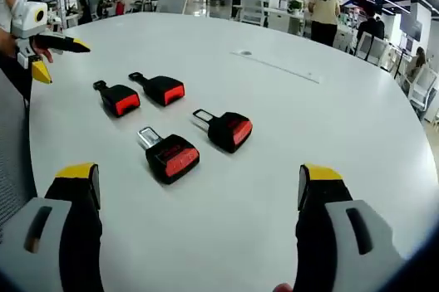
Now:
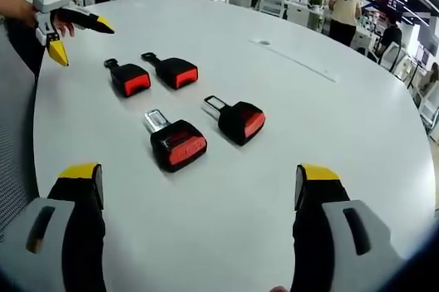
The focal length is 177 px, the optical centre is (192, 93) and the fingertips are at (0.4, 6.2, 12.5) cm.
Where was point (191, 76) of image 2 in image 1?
[178, 92]
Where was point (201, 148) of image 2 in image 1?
[194, 159]
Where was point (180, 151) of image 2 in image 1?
[174, 163]
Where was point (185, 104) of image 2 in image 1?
[175, 120]
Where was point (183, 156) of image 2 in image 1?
[178, 168]
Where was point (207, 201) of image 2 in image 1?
[204, 209]
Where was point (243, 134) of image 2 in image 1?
[232, 142]
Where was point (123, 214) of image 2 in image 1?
[123, 224]
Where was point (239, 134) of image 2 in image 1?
[228, 143]
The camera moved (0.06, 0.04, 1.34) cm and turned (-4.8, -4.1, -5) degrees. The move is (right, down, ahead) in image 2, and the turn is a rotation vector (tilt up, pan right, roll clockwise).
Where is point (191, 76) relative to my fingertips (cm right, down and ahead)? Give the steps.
In image 1: (178, 92)
Lens distortion: small
Corrected for the turn = (178, 92) rotated by (4.8, 4.1, 5) degrees = (191, 77)
Parallax in y = 77 - 76 = 1 px, too small to triangulate
Depth: about 30.8 cm
Right of the camera = (x - centre x) * depth / focal length = (191 - 192) * 30.8 / 177 = -0.2 cm
Down from the camera = (y - centre y) * depth / focal length = (76 - 93) * 30.8 / 177 = -3.0 cm
From the fingertips = (right, down, depth) - fingertips = (-0.2, -3.0, 30.8) - (0.4, 6.2, 12.5) = (-0.6, -9.2, 18.3) cm
Between the fingers? no
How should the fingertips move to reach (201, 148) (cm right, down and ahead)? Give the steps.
In image 1: (194, 159)
Lens distortion: small
Corrected for the turn = (194, 159) rotated by (4.8, 4.1, 5) degrees = (201, 143)
Parallax in y = 143 - 148 = -5 px, too small to triangulate
Depth: about 19.0 cm
Right of the camera: about 1.0 cm
Down from the camera: about 6.2 cm
From the fingertips = (right, down, depth) - fingertips = (1.0, 6.2, 19.0) - (0.4, 6.2, 12.5) = (0.6, 0.0, 6.5) cm
Between the fingers? no
